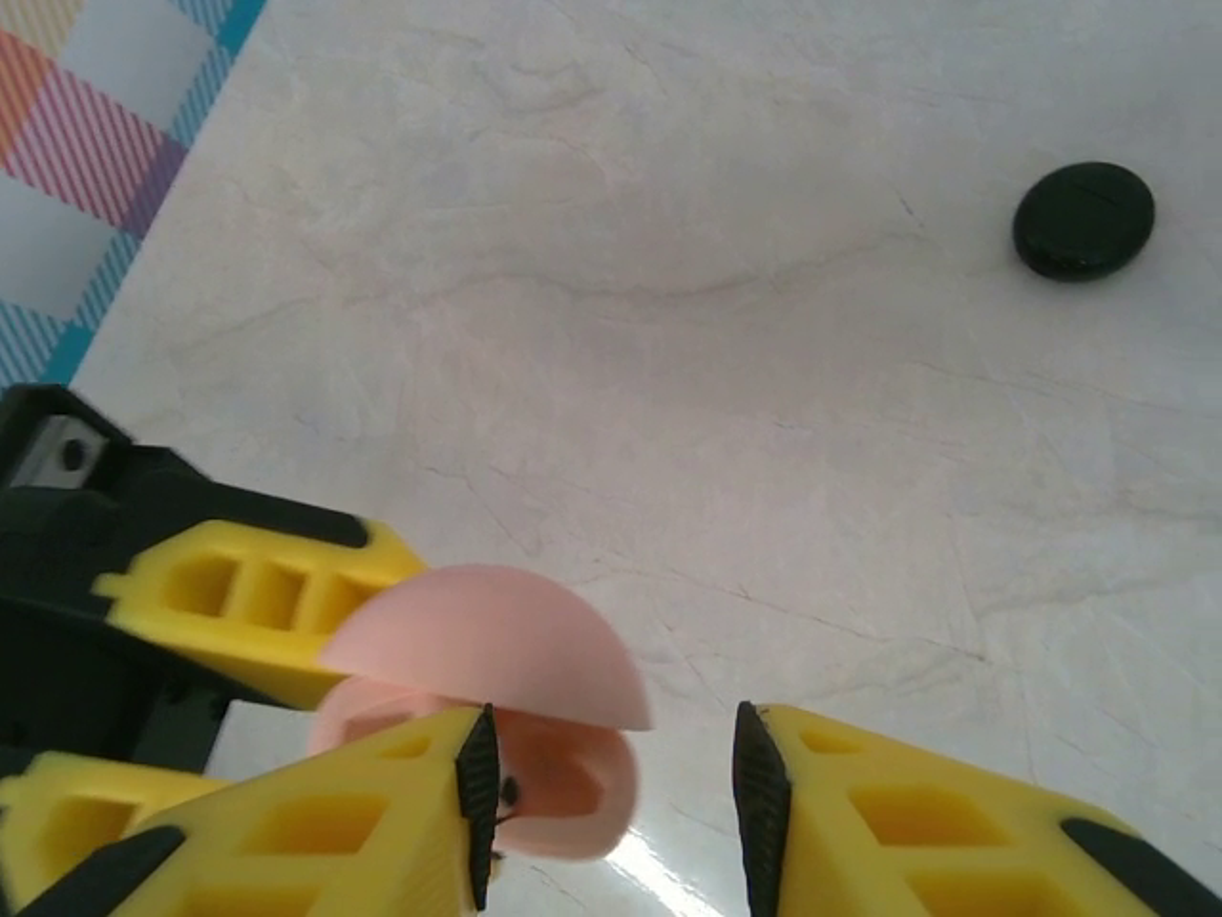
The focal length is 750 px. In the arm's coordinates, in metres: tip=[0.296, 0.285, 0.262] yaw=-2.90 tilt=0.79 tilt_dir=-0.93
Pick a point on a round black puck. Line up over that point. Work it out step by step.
Round black puck: pixel (1083, 220)
Where the gripper would land: (626, 740)
Gap right in the picture ~ 0.117 m
Gap up in the picture ~ 0.177 m
Picture right, in the arm's axes = (cos(yaw), sin(yaw)) = (cos(-2.90), sin(-2.90)) = (-0.971, -0.239)
Picture up, in the arm's axes = (-sin(yaw), cos(yaw)) = (0.239, -0.971)
Move = gap right * picture right + gap up * picture up = 0.117 * (-0.971, -0.239) + 0.177 * (0.239, -0.971) = (-0.071, -0.200) m
Target = tip + move = (0.296, 0.285) + (-0.071, -0.200) = (0.225, 0.085) m
Length of the move = sqrt((-0.071)**2 + (-0.200)**2) = 0.212 m
Lined up before moving (within 0.02 m)? 0.212 >= 0.02, so no
